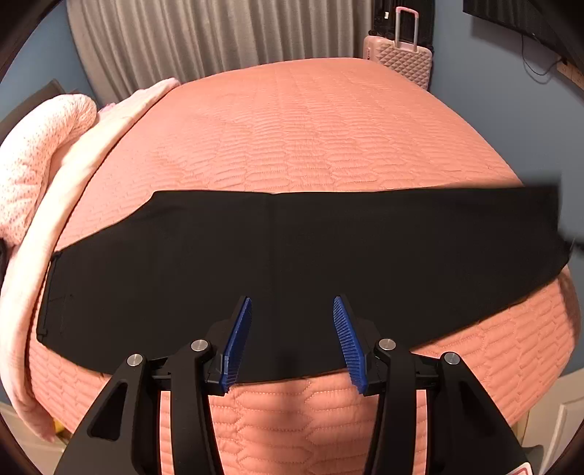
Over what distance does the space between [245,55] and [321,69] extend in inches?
28.49

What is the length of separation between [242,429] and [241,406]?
2.2 centimetres

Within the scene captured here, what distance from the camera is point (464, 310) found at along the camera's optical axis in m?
0.151

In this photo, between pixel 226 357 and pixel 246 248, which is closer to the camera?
pixel 226 357

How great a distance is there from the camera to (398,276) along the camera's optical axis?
0.178 metres

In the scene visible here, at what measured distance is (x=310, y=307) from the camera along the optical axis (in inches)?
6.80

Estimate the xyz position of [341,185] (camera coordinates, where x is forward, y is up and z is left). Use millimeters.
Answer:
(282, 78, -63)

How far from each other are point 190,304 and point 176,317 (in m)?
0.020

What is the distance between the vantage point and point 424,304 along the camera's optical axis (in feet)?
0.531

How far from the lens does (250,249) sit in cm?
21.9

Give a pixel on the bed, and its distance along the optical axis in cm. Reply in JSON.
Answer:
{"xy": [310, 139], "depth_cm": 35.4}

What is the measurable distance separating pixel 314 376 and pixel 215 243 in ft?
0.527

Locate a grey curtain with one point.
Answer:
[218,33]

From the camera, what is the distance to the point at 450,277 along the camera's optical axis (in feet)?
0.557

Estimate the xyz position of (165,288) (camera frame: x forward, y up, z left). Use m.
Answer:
(0.205, -0.044, 0.131)

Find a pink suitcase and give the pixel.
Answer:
(401,61)

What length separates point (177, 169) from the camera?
347 mm

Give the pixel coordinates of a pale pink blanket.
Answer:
(47, 190)

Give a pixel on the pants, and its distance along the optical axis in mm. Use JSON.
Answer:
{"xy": [292, 255], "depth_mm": 204}

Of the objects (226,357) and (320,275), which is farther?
(320,275)

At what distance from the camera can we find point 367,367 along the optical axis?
6.6 centimetres

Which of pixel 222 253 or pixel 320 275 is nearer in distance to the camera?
pixel 320 275
